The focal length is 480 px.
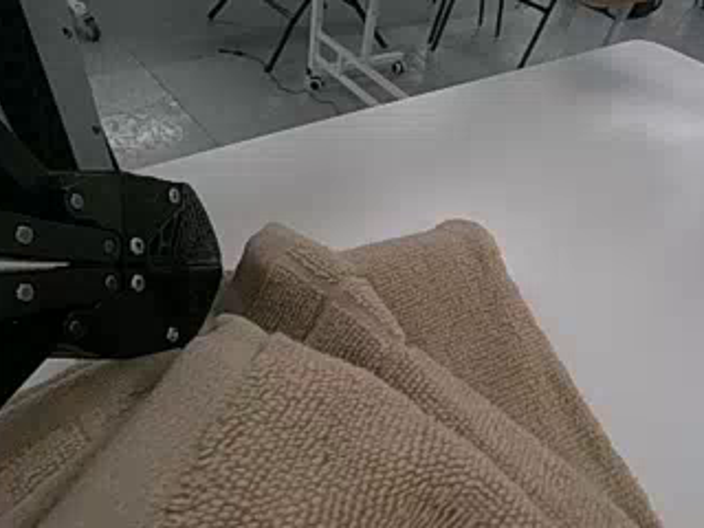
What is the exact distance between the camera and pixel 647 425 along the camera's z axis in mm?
199

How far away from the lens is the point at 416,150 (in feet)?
1.06

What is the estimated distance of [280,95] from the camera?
1.96 metres

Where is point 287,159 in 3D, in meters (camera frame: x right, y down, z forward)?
(-0.040, -0.065, 0.298)

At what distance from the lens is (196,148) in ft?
5.44

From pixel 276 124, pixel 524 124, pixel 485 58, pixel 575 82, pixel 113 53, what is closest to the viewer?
pixel 524 124

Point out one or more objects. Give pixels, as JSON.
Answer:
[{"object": "tan towel", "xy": [381, 430]}]

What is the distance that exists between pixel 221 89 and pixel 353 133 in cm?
180.2

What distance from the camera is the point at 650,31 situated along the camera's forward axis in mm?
3249

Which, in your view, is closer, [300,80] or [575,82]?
[575,82]

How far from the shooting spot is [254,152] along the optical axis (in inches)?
11.73

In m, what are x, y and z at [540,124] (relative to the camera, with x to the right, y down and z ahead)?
(0.151, -0.112, 0.372)

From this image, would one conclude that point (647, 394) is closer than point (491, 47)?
Yes

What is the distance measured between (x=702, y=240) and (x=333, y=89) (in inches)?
76.06

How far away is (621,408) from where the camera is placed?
0.667ft

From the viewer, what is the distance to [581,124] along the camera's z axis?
0.38 metres

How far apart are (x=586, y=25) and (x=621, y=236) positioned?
10.603 feet

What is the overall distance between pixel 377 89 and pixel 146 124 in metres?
0.94
